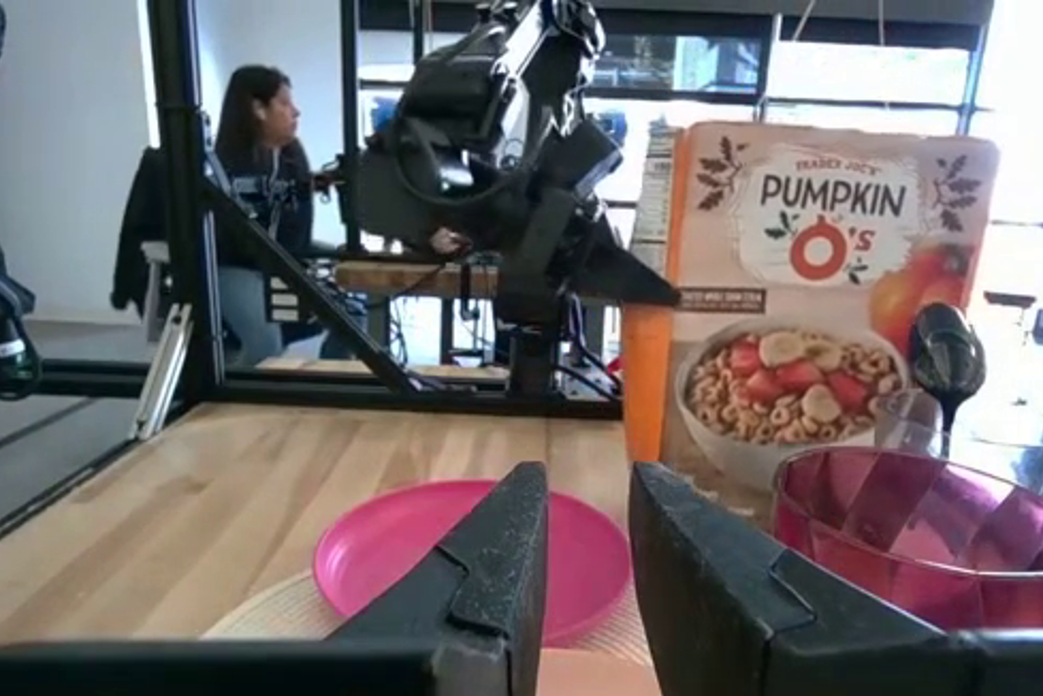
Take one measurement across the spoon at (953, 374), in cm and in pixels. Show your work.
Real span: about 3.4 cm
Edge pixels: (922, 386), (984, 363)
Span in pixels = sqrt((984 - 922)^2 + (386 - 363)^2) = 66 px
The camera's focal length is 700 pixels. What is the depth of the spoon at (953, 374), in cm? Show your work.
Distance = focal length * real span / span in pixels = 700 * 3.4 / 66 = 36.1 cm
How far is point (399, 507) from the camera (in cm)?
49.3
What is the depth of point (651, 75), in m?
4.335
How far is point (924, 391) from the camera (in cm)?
38.6
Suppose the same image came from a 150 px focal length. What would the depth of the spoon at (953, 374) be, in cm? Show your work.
Distance = focal length * real span / span in pixels = 150 * 3.4 / 66 = 7.7 cm
